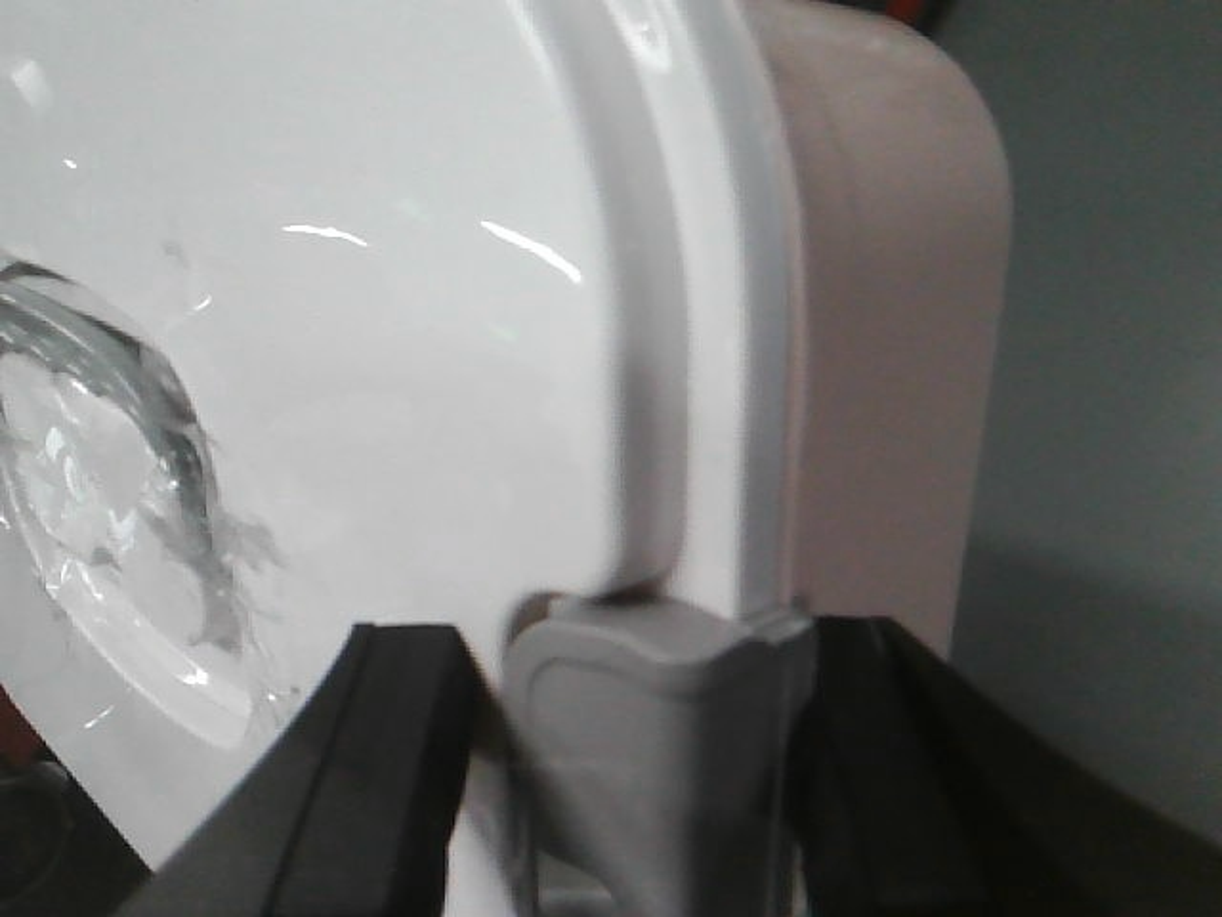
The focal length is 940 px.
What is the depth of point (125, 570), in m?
0.181
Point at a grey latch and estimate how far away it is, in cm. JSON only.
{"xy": [652, 707], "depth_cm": 9.2}
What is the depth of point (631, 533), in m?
0.102
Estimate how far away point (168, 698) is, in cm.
22.5
